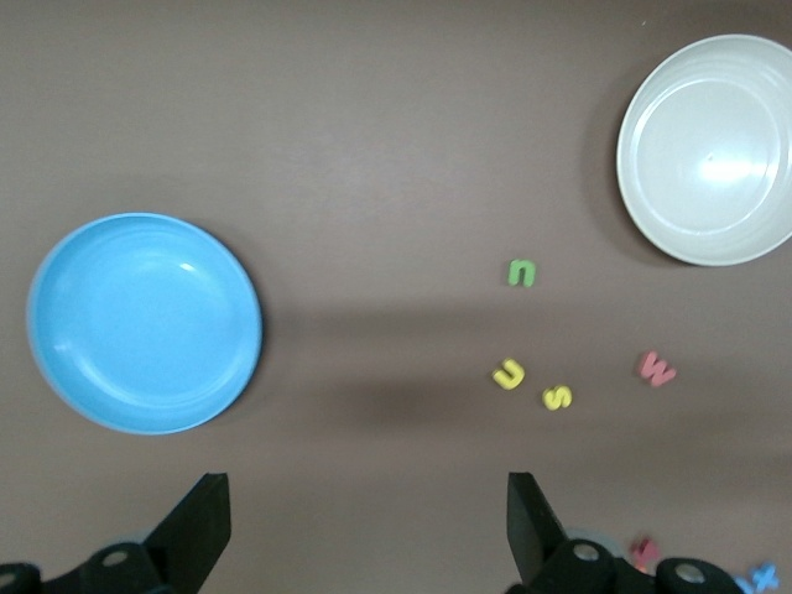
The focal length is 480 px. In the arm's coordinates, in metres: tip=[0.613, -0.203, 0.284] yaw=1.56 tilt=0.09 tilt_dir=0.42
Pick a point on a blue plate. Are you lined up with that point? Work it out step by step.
Blue plate: at (144, 312)
Spot straight below the gripper: (377, 316)
Error right in the picture: about -0.213 m
Error up in the picture: about 0.011 m
Picture right, in the arm's axes = (cos(yaw), sin(yaw)) = (cos(1.56), sin(1.56)) = (0.011, 1.000)
Picture up, in the arm's axes = (-sin(yaw), cos(yaw)) = (-1.000, 0.011)
Move = error right * picture right + error up * picture up = -0.213 * (0.011, 1.000) + 0.011 * (-1.000, 0.011) = (-0.013, -0.213) m
Goal = tip + move = (0.613, -0.203) + (-0.013, -0.213) = (0.600, -0.416) m
Distance to move = sqrt((-0.013)^2 + (-0.213)^2) = 0.213 m
Lined up (within 0.02 m)? 0.213 >= 0.02, so no
